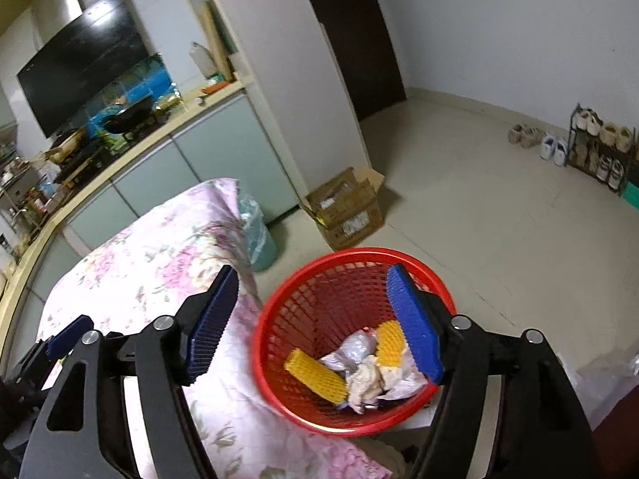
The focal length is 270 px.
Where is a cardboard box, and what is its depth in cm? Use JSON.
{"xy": [343, 207], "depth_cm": 108.3}
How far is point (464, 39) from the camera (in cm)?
135.7
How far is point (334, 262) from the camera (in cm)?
31.5
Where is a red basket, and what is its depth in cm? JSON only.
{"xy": [336, 295], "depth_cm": 33.7}
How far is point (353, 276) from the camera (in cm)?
32.5
